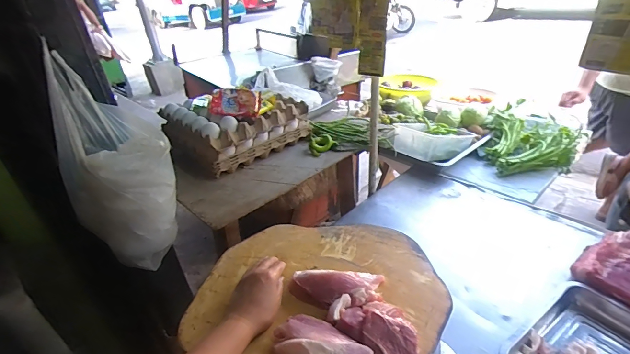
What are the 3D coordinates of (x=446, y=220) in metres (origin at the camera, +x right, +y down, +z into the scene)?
(0.330, 0.109, 0.876)

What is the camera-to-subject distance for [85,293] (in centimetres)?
95.0

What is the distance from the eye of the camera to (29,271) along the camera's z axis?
81.8cm

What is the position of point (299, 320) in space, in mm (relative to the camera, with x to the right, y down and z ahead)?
(-23, 209, 506)

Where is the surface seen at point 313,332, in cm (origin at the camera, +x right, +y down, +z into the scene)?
(-0.2, 21.4, 48.1)

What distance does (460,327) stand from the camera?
632mm

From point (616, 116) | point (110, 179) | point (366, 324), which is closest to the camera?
point (366, 324)

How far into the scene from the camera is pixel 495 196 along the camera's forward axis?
93.5 cm

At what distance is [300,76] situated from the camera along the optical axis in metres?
1.350

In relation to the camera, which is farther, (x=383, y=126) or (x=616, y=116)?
(x=616, y=116)

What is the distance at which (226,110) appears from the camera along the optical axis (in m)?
0.826

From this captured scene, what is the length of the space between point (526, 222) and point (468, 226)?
143 millimetres

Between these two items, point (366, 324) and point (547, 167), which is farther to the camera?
point (547, 167)

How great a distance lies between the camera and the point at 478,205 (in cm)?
91.1

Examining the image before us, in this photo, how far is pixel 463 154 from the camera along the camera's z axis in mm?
1096

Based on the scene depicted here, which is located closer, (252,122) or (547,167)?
(252,122)

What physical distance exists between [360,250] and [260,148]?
0.359 metres

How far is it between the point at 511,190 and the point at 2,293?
4.013 feet

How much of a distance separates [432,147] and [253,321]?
0.714 m

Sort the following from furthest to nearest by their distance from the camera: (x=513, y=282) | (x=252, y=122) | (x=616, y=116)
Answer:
1. (x=616, y=116)
2. (x=252, y=122)
3. (x=513, y=282)

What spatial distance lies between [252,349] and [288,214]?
1012 mm

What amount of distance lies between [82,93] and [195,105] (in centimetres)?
23.7

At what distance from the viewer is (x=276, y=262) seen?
61.6 centimetres
